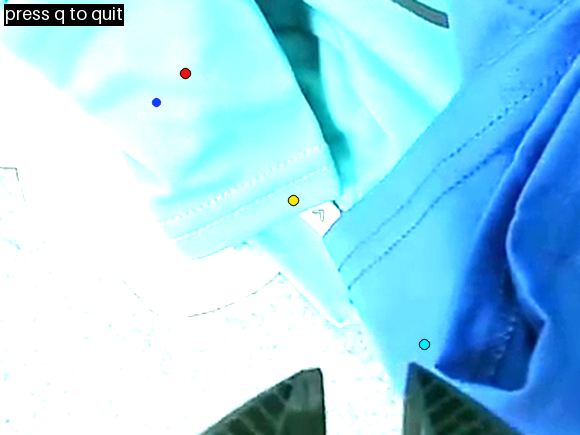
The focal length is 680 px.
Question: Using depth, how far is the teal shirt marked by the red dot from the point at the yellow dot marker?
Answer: 49mm

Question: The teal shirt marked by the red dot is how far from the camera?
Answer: 190mm

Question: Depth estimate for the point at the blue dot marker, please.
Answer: 195mm

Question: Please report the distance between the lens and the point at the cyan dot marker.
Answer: 189mm

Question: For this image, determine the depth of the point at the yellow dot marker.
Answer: 213mm

